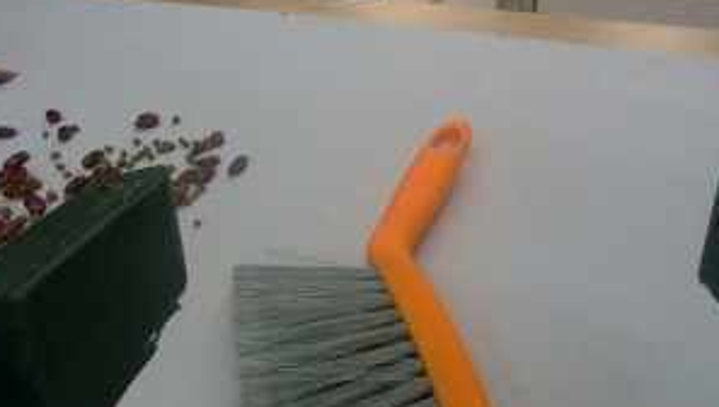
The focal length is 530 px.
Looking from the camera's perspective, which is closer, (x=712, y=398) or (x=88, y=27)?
(x=712, y=398)

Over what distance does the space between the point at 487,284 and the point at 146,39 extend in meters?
0.38

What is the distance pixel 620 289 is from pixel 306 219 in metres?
0.15

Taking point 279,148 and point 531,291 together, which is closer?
point 531,291

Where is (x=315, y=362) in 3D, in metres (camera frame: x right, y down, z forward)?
(-0.015, 0.058, 0.197)

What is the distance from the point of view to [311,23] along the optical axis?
46.1 centimetres

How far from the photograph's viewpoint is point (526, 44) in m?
0.39

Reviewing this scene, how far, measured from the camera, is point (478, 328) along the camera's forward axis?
20.7cm

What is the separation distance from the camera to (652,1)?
4.345ft

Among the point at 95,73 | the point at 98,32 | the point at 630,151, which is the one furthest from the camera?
the point at 98,32

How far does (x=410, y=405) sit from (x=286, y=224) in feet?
0.38

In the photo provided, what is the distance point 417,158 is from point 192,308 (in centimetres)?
12.9

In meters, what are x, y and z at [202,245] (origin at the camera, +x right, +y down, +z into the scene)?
(-0.075, 0.020, 0.262)

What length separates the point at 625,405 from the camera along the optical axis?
17.6 cm

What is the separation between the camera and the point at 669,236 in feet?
0.75

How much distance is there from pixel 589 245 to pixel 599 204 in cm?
3.0

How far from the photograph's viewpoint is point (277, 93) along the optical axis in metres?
0.37

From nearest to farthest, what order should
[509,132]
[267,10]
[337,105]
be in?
[509,132], [337,105], [267,10]

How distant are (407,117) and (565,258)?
0.469 feet

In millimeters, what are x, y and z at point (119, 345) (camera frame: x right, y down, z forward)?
(-32, 19, 73)

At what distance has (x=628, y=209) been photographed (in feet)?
0.81

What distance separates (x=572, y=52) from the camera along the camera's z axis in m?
0.38

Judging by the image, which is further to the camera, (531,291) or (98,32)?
(98,32)
